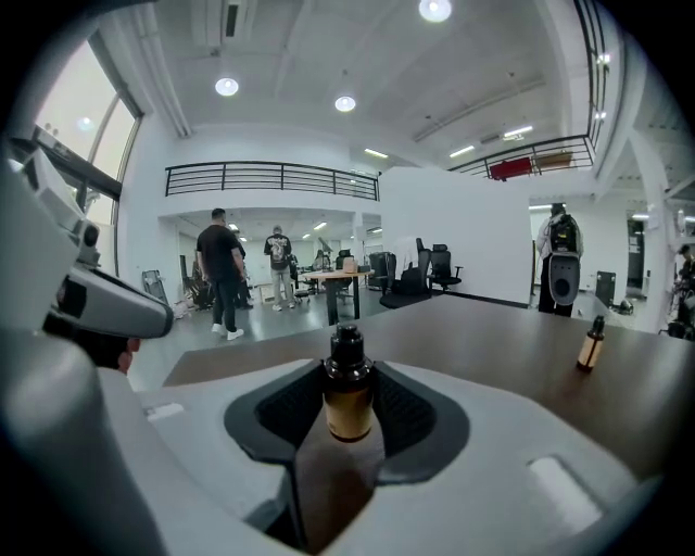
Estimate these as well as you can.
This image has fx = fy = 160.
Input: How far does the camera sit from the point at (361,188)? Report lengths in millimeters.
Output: The point at (361,188) appears at a camera distance of 5047 millimeters.
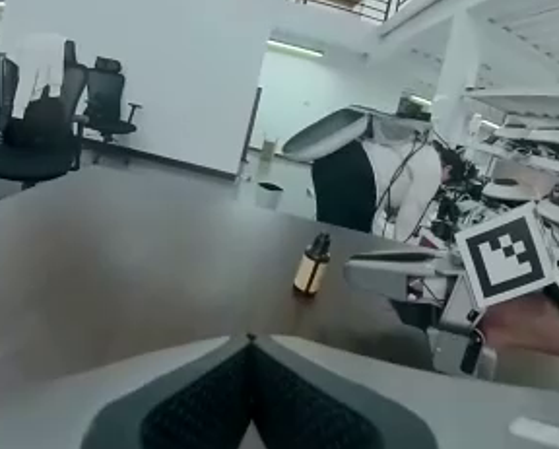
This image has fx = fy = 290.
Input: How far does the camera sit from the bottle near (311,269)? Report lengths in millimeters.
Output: The bottle near (311,269) appears at a camera distance of 337 millimeters.
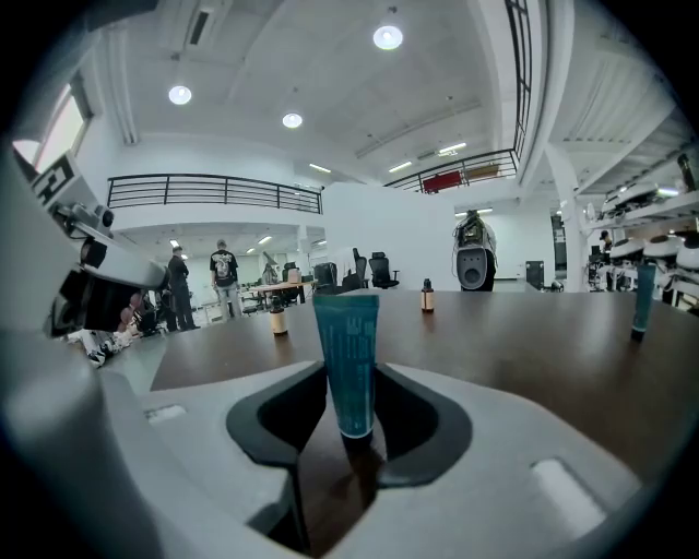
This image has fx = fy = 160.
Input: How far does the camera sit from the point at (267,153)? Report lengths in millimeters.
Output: The point at (267,153) appears at a camera distance of 4006 millimeters.
